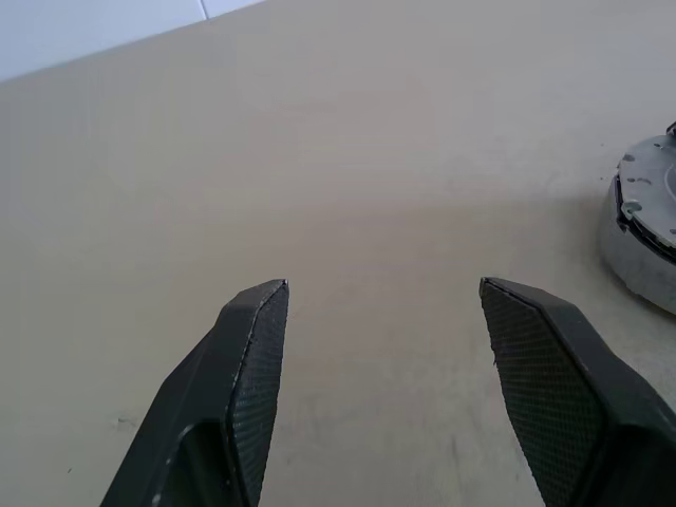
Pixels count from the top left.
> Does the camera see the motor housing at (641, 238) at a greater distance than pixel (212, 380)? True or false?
True.
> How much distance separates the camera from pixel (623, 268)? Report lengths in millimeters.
177 millimeters.
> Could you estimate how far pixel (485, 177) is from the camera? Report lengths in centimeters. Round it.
23 centimeters.
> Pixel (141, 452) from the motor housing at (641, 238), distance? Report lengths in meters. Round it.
0.19 meters.
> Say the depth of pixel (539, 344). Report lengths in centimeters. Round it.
7 centimeters.
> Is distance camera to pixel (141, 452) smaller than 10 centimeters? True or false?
True.
